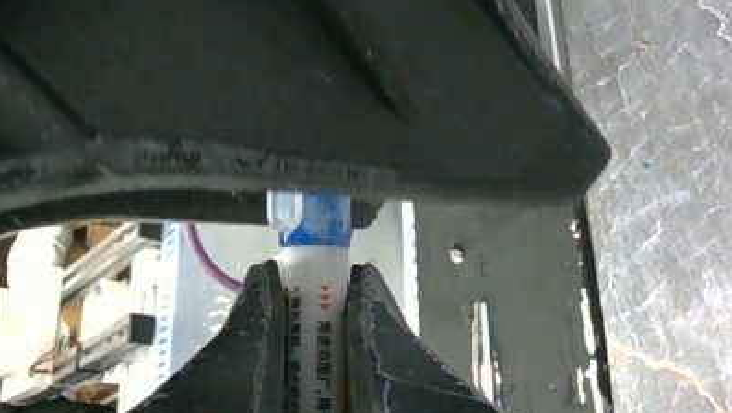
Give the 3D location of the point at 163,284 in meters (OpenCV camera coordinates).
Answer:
(-0.200, 0.076, 0.776)

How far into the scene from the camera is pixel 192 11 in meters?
0.094

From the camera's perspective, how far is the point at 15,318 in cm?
95.6

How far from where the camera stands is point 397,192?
0.107 metres

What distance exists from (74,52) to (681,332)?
0.303 m

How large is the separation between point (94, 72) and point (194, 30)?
0.044 feet

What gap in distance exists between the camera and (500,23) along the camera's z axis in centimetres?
11.4

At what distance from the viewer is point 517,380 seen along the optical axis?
39.7 cm

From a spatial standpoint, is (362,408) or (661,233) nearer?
(362,408)

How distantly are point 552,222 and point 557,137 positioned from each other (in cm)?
28.7

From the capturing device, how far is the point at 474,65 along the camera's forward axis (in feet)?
0.369

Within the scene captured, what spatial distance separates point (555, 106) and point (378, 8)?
3.1 cm

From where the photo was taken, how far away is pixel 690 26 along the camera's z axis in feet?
1.180

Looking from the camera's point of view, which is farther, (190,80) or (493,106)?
(493,106)

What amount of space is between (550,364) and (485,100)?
293 millimetres

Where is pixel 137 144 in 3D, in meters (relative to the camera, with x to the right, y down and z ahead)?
(-0.025, -0.007, 0.087)

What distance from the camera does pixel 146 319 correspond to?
0.769m

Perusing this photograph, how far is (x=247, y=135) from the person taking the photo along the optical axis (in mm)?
96

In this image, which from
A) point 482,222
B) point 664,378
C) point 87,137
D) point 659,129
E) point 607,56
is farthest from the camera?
point 482,222

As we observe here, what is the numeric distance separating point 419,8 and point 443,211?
0.356 m

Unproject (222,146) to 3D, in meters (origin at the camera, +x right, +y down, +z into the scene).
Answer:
(-0.017, -0.007, 0.093)

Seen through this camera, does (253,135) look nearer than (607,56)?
Yes

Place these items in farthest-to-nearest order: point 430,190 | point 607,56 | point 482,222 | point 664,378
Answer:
point 482,222, point 607,56, point 664,378, point 430,190
